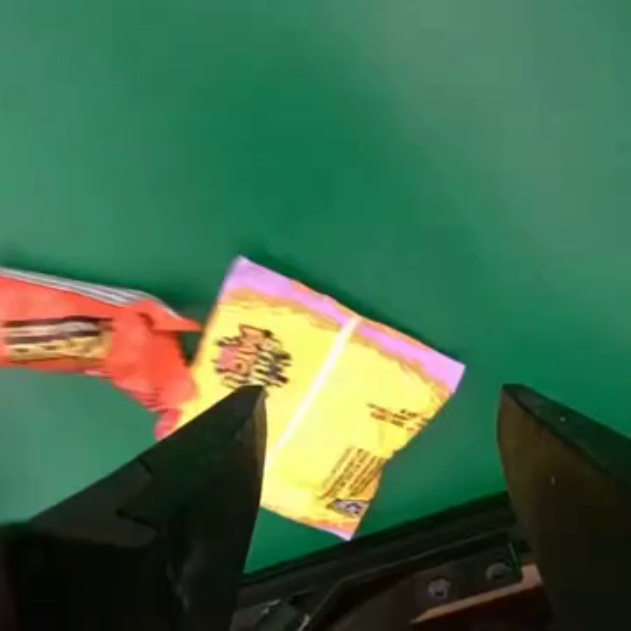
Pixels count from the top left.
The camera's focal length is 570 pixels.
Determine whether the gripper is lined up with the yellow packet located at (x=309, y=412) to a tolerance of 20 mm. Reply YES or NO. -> NO
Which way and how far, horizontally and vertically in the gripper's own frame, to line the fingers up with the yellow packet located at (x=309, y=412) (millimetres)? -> 19 mm to the left, 38 mm down
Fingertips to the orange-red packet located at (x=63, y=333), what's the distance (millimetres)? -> ~101 mm
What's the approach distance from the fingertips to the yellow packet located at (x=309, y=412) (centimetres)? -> ~6.3 cm
